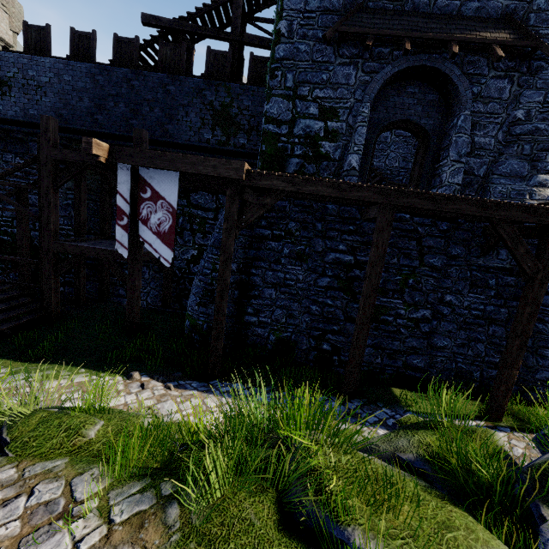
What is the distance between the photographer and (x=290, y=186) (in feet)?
23.0

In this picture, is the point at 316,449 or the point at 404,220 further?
the point at 404,220

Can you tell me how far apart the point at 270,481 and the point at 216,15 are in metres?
17.6

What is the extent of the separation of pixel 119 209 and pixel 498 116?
38.9 feet

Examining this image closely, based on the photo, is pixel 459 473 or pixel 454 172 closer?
pixel 459 473

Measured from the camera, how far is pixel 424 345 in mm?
9234

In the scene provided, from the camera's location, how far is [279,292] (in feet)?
31.3

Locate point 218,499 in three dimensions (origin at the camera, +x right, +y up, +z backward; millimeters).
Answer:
(-479, -1919, -2340)

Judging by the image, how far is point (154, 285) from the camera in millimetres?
13438

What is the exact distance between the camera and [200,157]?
700cm

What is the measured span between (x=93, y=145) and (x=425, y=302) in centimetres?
1067

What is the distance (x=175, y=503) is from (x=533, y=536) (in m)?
3.26

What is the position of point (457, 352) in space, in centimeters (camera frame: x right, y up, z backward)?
(601, -255, -901)

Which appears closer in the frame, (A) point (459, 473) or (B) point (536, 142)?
(A) point (459, 473)

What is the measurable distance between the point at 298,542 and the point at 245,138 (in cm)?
1238

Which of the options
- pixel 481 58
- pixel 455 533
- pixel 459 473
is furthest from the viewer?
pixel 481 58

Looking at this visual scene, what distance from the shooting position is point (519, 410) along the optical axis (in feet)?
26.0

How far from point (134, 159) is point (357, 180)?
7.42 m

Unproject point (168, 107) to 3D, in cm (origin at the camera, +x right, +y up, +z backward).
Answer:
(-443, 698, -1148)

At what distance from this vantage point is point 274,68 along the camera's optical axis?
30.3 ft

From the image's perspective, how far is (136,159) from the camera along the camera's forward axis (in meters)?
7.20

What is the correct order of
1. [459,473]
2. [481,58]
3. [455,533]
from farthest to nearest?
[481,58]
[459,473]
[455,533]

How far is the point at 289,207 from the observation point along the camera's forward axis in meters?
9.52
